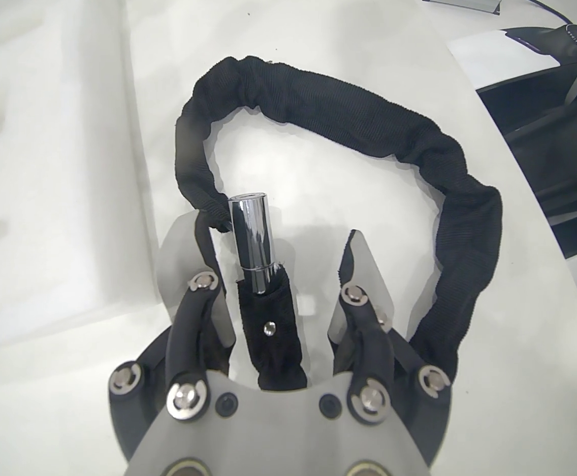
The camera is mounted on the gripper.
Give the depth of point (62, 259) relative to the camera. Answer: 0.12 m
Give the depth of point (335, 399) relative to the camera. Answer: 0.06 m
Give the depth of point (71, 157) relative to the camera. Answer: 0.13 m
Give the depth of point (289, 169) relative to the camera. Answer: 0.16 m
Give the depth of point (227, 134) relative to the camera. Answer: 0.17 m
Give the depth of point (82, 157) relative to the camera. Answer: 0.13 m
